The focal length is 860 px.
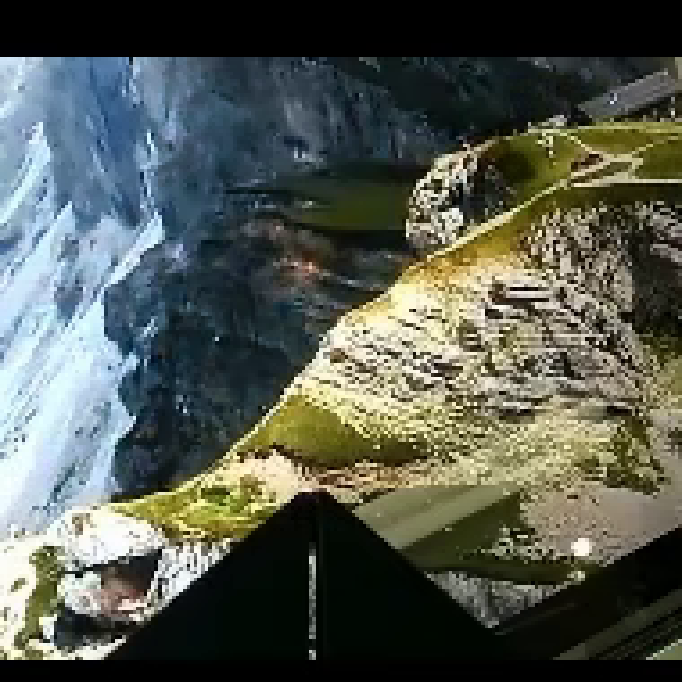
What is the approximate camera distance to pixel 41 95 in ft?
1.46

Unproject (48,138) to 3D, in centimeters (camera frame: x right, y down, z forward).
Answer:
(-15.2, -10.6, 44.6)

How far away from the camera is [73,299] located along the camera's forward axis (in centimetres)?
44.6

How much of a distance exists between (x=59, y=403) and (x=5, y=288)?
65mm

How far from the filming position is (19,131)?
17.40 inches

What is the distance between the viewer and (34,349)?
44.0 cm

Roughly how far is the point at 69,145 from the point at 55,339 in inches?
4.00

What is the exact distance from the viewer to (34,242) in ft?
1.45

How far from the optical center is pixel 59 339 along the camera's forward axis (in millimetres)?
444

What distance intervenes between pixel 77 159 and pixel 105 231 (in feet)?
0.13

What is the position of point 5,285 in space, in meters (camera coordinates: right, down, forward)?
(-0.172, -0.029, 0.438)

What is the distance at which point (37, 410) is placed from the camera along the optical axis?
0.44 meters

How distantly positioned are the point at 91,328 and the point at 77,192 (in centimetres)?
7.2

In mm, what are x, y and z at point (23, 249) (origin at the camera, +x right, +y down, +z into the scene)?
(-164, -47, 441)

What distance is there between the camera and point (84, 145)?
451 millimetres

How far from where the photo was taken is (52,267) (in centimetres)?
44.4

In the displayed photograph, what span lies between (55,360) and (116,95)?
5.67 inches
